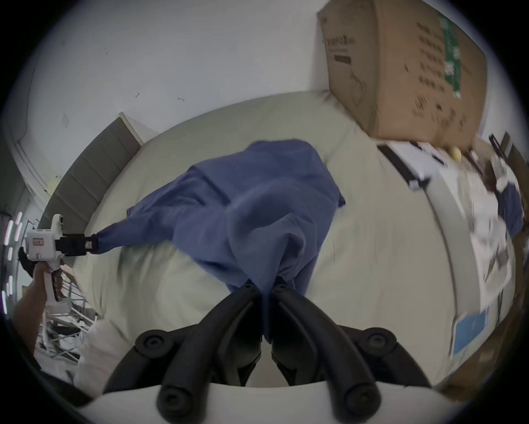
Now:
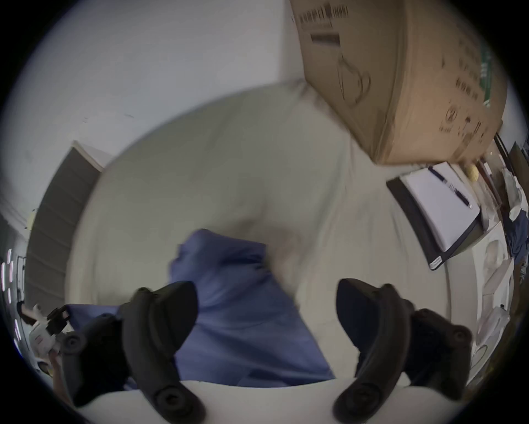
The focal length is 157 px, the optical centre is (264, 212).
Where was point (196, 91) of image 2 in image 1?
[244, 89]
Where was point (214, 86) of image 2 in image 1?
[258, 88]
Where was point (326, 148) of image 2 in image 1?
[338, 128]
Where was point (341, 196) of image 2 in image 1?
[346, 147]
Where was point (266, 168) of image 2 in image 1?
[301, 133]
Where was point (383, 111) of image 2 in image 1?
[371, 103]
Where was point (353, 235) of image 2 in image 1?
[353, 162]
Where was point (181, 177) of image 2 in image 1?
[239, 136]
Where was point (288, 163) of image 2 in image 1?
[314, 132]
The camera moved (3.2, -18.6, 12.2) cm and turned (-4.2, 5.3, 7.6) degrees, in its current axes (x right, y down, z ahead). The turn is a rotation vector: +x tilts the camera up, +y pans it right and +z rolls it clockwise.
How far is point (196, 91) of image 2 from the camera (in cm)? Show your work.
In image 1: (244, 89)
Lens distortion: too large to triangulate
Estimated depth: about 54.3 cm
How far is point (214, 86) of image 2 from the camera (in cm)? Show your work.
In image 1: (258, 88)
Lens distortion: too large to triangulate
Estimated depth: about 54.1 cm
